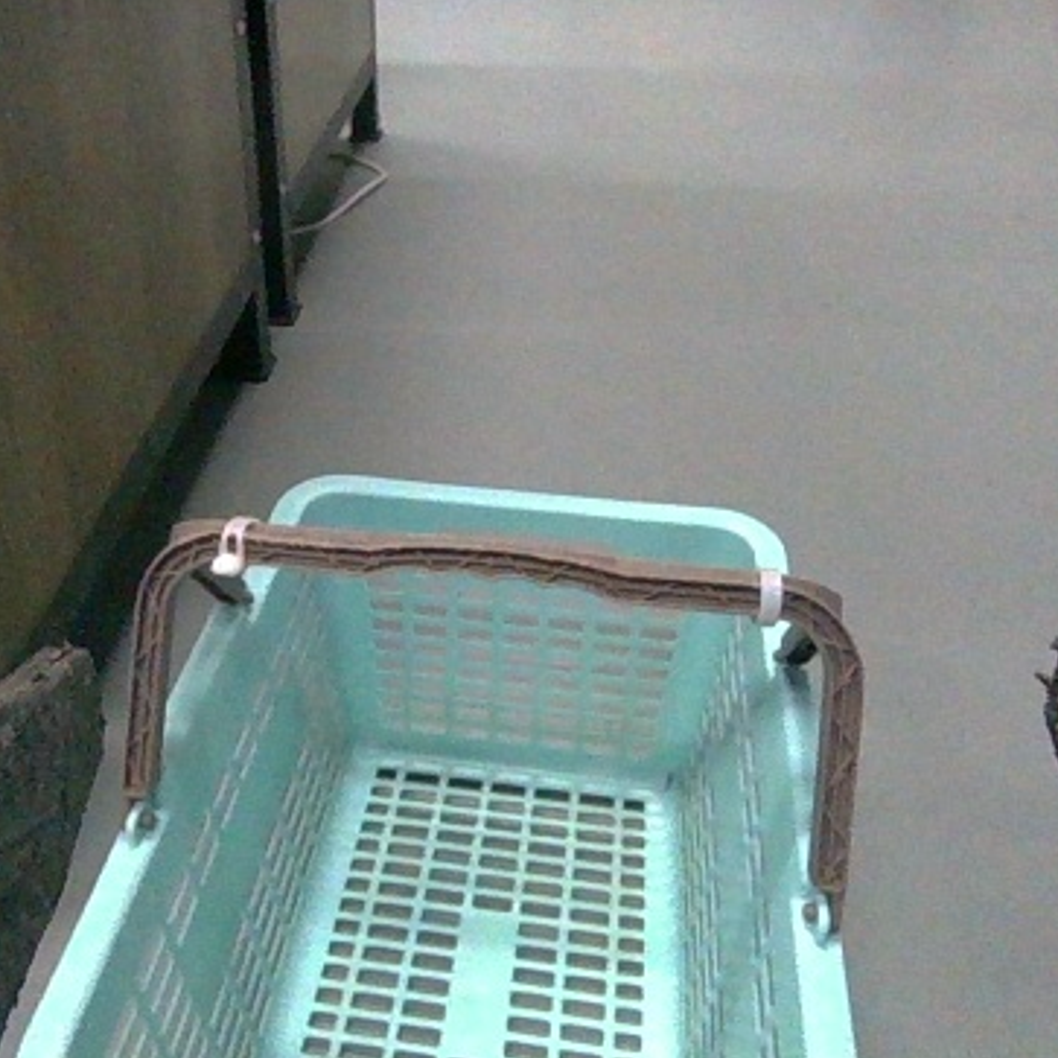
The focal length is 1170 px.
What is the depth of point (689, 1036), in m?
0.593
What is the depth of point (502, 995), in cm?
62.5
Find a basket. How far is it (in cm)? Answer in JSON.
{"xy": [488, 840], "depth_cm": 70.3}
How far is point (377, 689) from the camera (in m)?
0.718
